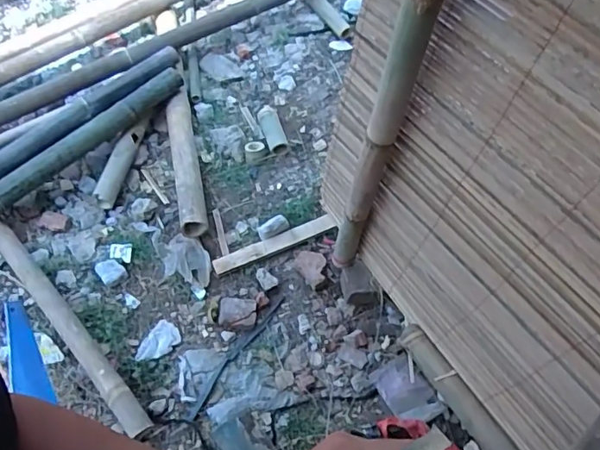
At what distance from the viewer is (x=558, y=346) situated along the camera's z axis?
1.12 m

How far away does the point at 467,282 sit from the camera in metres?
1.26

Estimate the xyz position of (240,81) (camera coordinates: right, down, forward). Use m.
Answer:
(-0.239, -0.571, 2.123)

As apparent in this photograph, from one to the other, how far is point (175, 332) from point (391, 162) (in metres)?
0.79

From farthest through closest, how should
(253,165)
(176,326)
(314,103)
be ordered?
(314,103) > (253,165) > (176,326)

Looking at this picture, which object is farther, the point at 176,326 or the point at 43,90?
the point at 43,90

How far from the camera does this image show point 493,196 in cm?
106.4

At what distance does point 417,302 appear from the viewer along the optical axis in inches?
57.23

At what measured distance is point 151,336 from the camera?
1.51 m

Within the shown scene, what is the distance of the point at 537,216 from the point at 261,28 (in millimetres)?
1680

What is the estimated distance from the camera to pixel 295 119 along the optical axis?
6.654ft

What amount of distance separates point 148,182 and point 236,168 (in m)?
0.31

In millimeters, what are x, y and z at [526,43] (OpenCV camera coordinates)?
(353, -283, 859)

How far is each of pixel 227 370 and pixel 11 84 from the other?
1339 mm

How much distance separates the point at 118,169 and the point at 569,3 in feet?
4.77

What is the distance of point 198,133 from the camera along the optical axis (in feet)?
6.43

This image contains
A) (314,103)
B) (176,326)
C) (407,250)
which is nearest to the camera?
(407,250)

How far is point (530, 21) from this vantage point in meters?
0.84

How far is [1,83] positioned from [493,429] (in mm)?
1973

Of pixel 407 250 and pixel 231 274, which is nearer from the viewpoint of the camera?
pixel 407 250

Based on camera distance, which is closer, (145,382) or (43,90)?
(145,382)

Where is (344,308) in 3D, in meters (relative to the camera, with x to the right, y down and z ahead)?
(0.133, 0.255, 1.615)

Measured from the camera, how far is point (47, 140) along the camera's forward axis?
5.756 ft
